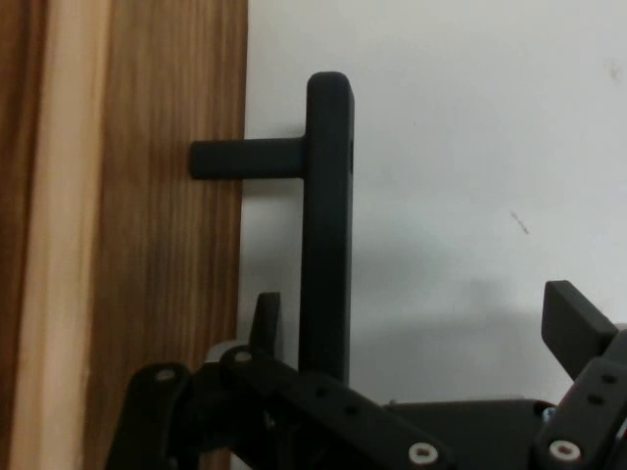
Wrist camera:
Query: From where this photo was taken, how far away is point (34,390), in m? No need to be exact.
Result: 0.15
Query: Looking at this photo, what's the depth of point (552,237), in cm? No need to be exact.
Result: 23
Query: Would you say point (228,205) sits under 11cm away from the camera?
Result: no
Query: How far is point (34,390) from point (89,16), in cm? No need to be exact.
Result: 10
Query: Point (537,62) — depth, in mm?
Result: 241
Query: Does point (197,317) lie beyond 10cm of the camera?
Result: yes
